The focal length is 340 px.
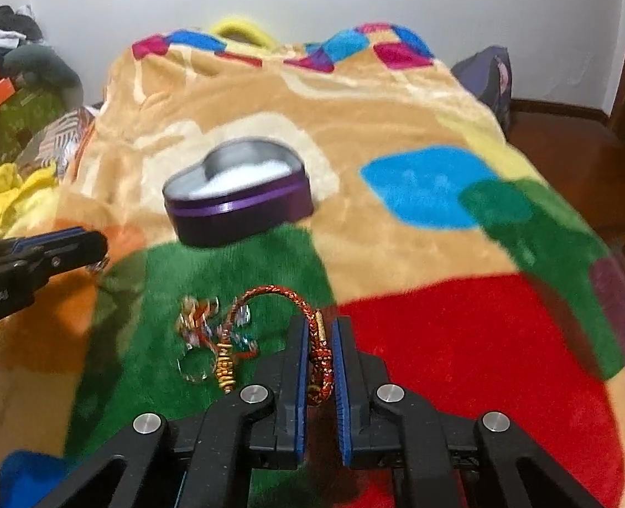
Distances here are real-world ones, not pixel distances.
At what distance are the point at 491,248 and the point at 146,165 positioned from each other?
32.0 centimetres

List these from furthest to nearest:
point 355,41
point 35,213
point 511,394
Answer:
point 355,41
point 35,213
point 511,394

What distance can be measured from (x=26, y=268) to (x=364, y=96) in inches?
14.23

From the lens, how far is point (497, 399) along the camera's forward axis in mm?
124

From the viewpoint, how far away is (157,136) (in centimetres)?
35.6

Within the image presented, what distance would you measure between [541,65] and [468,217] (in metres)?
1.789

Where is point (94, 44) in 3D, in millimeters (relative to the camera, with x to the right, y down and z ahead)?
(-1093, -1035, 1209)

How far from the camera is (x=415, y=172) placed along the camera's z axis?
24.6 centimetres

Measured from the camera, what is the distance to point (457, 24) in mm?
1186

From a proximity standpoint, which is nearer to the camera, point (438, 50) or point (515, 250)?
point (515, 250)

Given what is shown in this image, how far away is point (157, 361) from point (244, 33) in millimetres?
1491

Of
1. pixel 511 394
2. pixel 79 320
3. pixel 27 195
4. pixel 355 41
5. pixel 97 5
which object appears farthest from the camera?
pixel 97 5

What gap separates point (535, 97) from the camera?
55.80 inches

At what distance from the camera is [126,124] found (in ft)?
1.750

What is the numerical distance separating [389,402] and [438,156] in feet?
0.755

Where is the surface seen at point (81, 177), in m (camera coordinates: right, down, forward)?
(-0.267, -0.086, 0.323)

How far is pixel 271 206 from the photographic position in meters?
0.211

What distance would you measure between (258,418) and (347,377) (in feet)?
0.087

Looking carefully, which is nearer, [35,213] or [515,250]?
[515,250]

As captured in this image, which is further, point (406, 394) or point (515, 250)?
point (515, 250)

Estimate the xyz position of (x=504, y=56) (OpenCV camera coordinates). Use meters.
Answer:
(0.797, -0.808, 1.075)

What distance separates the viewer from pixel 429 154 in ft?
0.855

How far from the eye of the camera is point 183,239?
225mm
